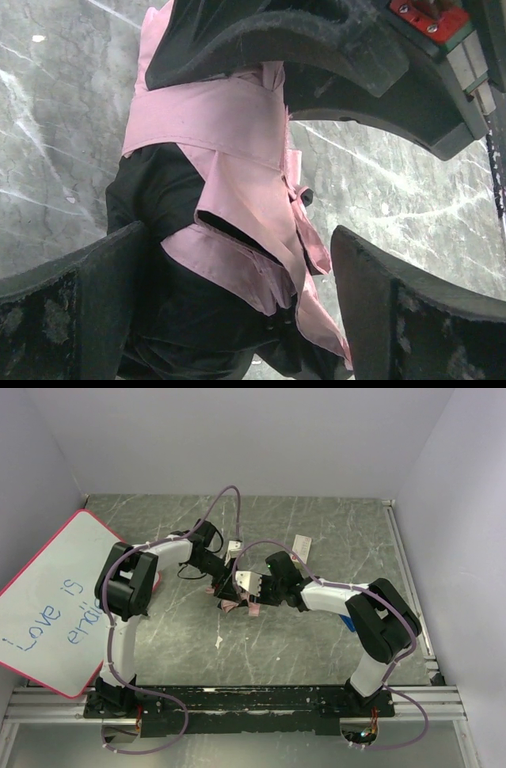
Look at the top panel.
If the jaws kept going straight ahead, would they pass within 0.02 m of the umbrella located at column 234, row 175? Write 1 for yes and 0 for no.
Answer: 0
